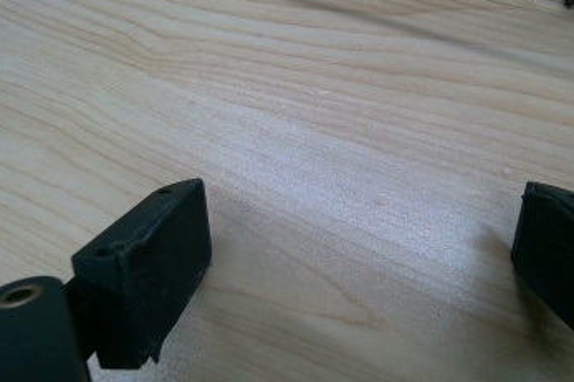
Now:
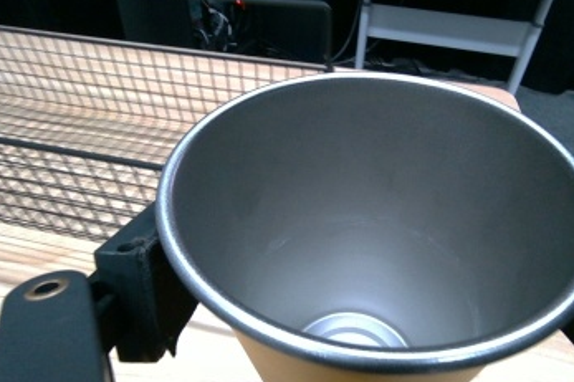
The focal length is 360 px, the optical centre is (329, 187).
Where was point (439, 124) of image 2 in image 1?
out of view
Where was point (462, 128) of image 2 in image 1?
out of view
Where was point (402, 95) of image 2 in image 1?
out of view
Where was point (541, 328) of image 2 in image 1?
moved
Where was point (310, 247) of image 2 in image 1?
out of view
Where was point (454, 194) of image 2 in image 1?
out of view
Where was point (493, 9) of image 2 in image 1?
out of view
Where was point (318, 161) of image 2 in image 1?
out of view
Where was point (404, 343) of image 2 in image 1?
out of view
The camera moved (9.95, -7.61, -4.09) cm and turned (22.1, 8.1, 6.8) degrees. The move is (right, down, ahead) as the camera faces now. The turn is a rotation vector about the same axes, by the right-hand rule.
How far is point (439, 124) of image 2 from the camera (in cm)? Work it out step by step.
In image 1: out of view, so can't triangulate
Estimated depth ≈ 9.9 cm
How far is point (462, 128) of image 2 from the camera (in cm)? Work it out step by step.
In image 1: out of view, so can't triangulate
Estimated depth ≈ 9.6 cm
